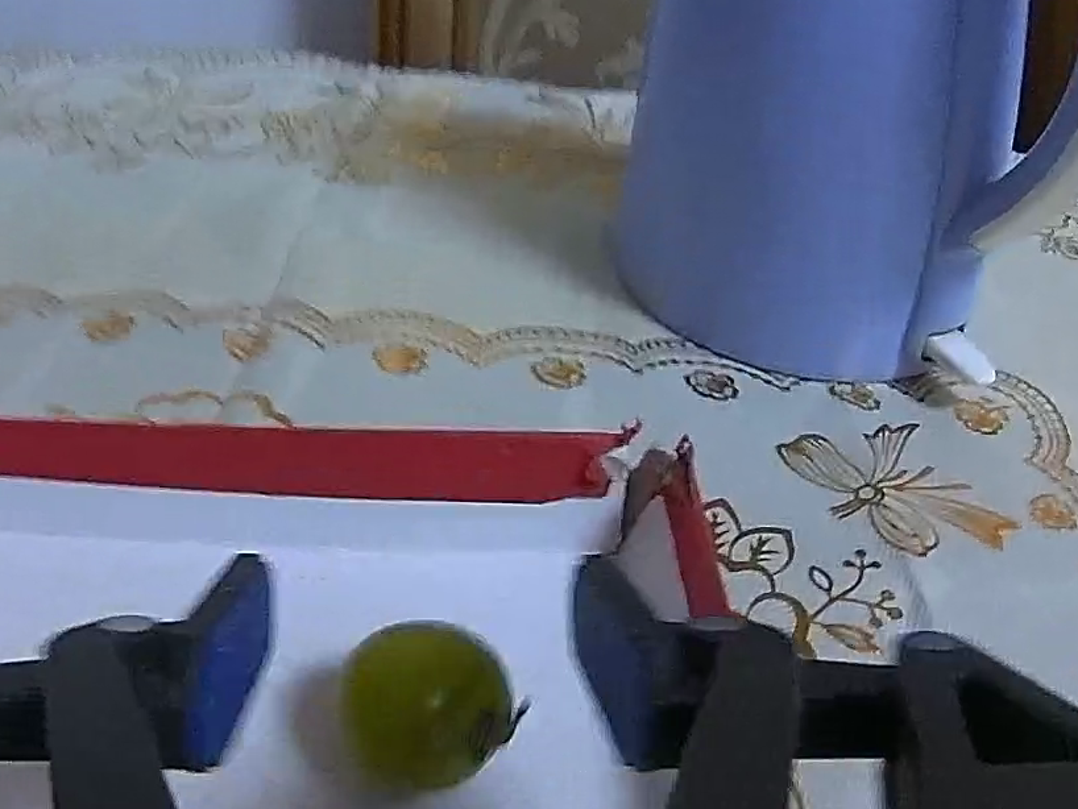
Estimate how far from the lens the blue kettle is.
27.4cm.
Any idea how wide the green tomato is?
3.4cm.
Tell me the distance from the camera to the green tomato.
17.9cm.
